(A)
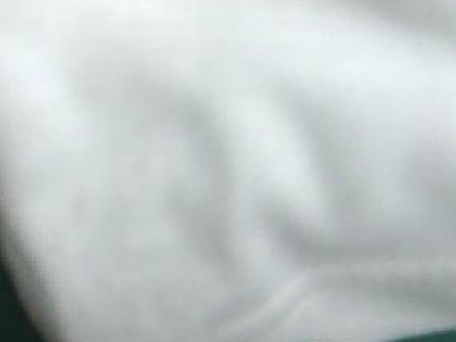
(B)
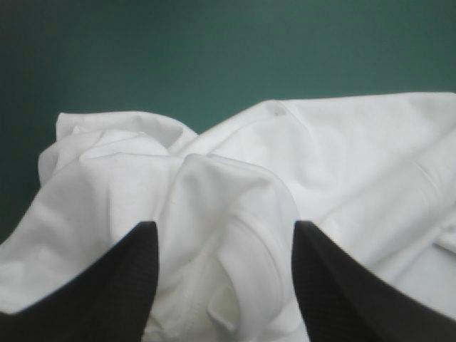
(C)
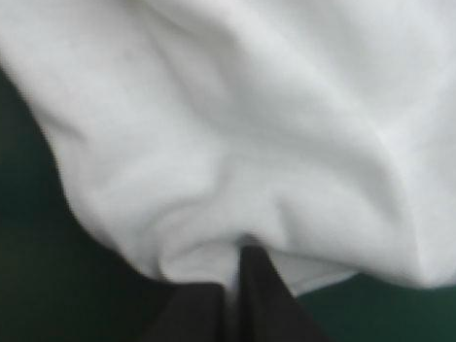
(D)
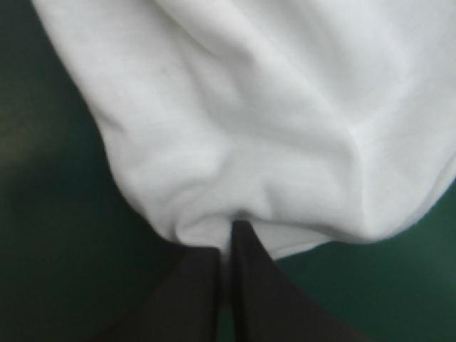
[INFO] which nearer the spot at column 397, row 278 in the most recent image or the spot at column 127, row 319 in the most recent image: spot at column 127, row 319 in the most recent image
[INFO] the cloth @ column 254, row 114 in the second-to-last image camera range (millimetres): 105
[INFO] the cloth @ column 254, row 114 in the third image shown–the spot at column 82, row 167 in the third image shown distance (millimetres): 38
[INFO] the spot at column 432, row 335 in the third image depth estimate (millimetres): 142
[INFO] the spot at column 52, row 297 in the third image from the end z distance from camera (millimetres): 74
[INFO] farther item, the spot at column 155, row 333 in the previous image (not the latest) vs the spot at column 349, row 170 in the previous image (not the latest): spot at column 349, row 170 in the previous image (not the latest)
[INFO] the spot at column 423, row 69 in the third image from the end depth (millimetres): 334
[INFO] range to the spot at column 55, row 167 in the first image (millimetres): 101
